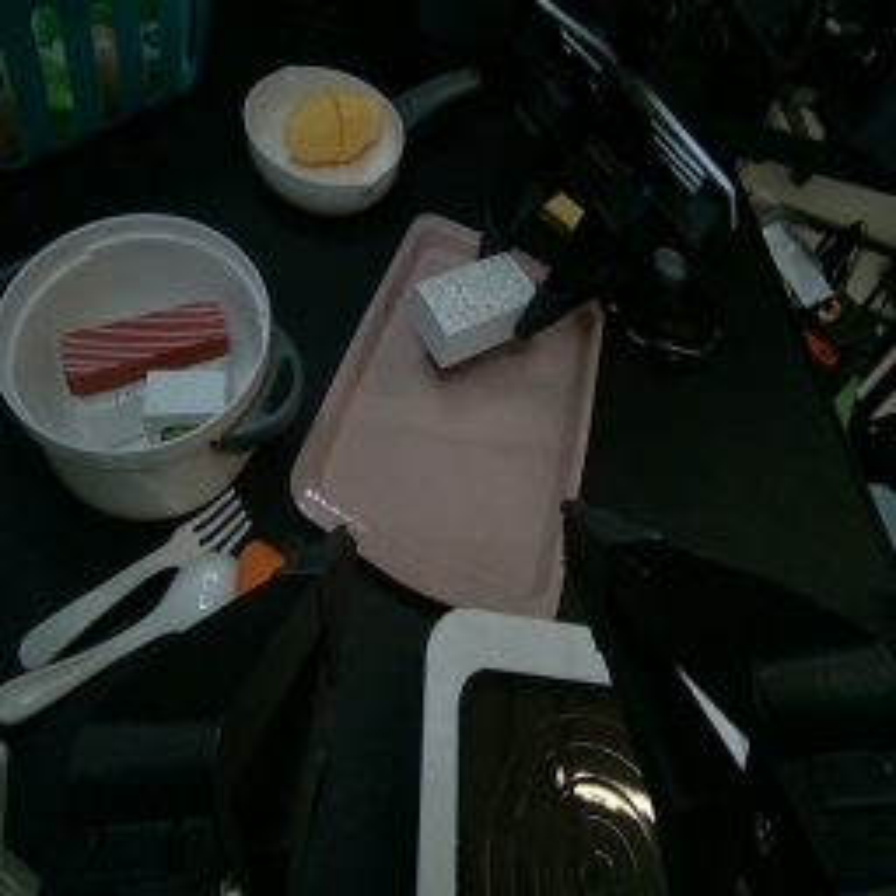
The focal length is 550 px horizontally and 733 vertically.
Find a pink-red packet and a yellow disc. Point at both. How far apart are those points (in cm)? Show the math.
Pink-red packet: pixel (141, 344), depth: about 29.5 cm
Yellow disc: pixel (323, 131), depth: about 44.9 cm
Difference across the image: about 16.7 cm
Depth difference = 44.9 - 29.5 = 15.4 cm
Straight-line distance = sqrt(difference across the image^2 + depth difference^2) = sqrt(16.7^2 + 15.4^2) = 22.7 cm
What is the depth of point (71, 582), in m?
0.263
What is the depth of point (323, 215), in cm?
43.4
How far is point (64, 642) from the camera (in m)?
0.244
